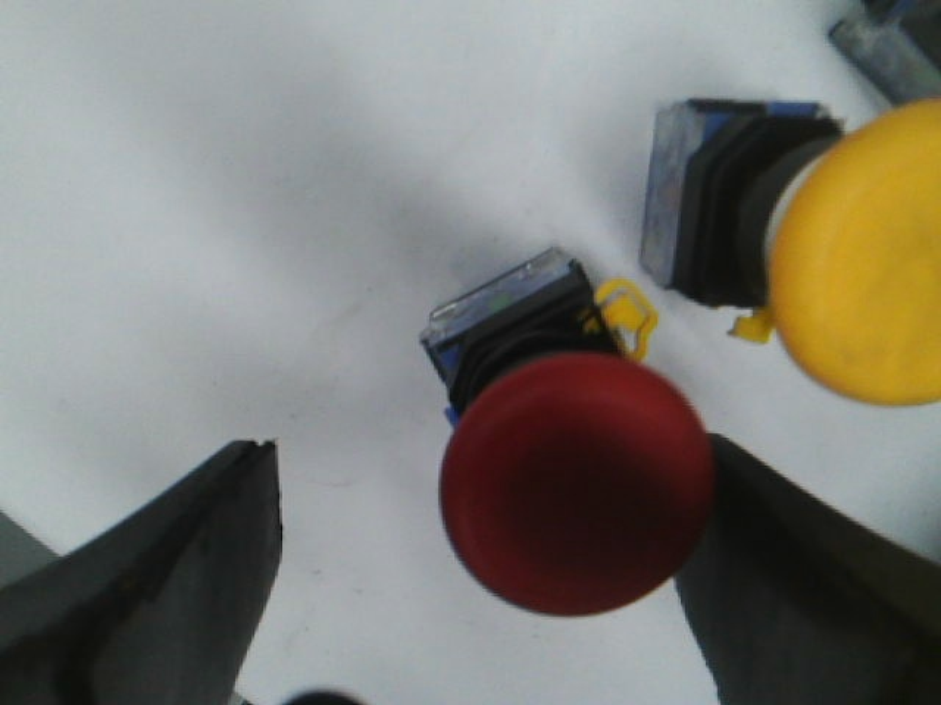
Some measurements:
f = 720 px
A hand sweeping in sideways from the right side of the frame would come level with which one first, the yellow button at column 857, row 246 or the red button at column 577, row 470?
the yellow button
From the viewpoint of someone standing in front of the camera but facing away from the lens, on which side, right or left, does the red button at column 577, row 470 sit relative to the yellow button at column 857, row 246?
left
